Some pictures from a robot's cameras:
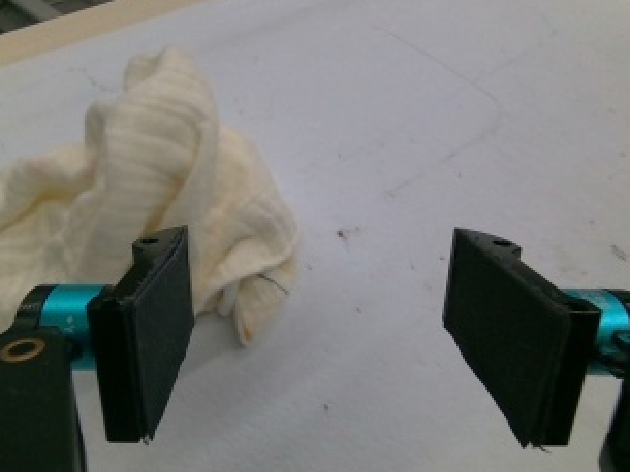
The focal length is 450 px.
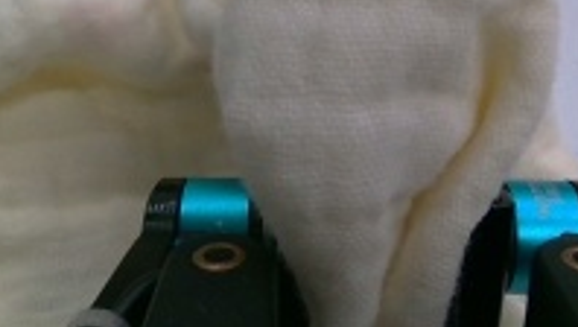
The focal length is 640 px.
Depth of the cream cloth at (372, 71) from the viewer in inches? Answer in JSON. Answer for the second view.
{"answer_in": 2.7}
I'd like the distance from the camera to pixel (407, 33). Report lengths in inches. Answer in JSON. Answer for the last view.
{"answer_in": 2.7}
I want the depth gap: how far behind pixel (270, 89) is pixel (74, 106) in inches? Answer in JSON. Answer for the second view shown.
{"answer_in": 2.2}
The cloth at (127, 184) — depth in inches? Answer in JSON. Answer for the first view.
{"answer_in": 5.8}
